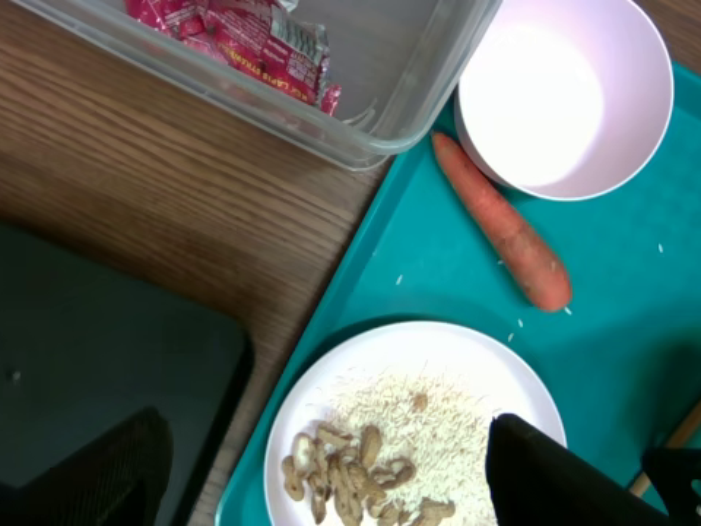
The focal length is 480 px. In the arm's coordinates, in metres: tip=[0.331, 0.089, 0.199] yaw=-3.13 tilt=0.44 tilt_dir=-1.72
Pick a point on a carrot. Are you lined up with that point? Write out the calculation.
Carrot: pixel (529, 257)
Going straight down, the gripper lands at: (305, 310)
Gap right in the picture ≈ 0.130 m
Gap up in the picture ≈ 0.034 m
Picture right, in the arm's axes = (cos(yaw), sin(yaw)) = (cos(-3.13), sin(-3.13)) = (-1.000, -0.012)
Picture up, in the arm's axes = (-sin(yaw), cos(yaw)) = (0.012, -1.000)
Move = gap right × picture right + gap up × picture up = 0.130 × (-1.000, -0.012) + 0.034 × (0.012, -1.000) = (-0.130, -0.036) m
Goal = tip + move = (0.331, 0.089) + (-0.130, -0.036) = (0.201, 0.053) m
Distance to move = √((-0.130)² + (-0.036)²) = 0.135 m
Lined up (within 0.02 m)? 0.135 ≥ 0.02, so no
